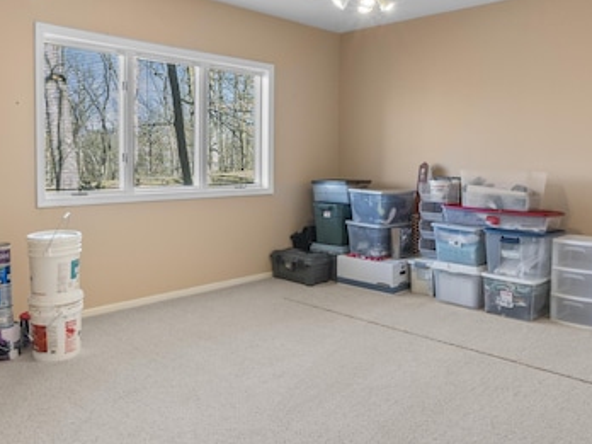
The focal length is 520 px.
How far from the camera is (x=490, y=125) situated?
15.8ft

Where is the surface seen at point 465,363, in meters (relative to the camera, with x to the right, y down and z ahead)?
(1.02, 0.84, 3.30)

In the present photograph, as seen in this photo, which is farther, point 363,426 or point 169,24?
point 169,24

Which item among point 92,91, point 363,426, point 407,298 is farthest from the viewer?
point 407,298

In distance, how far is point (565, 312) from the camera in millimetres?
4094

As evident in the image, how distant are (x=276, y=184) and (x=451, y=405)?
10.2 ft

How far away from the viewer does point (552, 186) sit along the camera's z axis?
4.54 meters

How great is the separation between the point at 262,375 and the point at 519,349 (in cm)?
171

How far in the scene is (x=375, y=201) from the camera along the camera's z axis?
5.01 metres

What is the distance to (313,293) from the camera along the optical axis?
4.87m

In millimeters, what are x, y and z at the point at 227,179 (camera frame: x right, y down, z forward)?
(-688, -433, 5076)

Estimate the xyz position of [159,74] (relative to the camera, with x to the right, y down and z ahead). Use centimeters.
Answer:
(-120, -130, 437)

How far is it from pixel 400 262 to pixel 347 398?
2338 mm

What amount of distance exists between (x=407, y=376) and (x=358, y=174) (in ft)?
10.4

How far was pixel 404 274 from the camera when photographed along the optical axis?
5014 millimetres

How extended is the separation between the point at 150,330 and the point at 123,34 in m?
2.31

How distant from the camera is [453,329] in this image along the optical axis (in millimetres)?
3941

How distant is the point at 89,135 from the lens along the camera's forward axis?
3.99 metres

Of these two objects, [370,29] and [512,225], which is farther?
[370,29]

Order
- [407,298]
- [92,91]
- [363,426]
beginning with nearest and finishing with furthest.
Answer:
[363,426], [92,91], [407,298]

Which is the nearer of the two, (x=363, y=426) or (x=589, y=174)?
(x=363, y=426)

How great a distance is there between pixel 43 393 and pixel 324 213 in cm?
324

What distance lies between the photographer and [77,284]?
336 cm
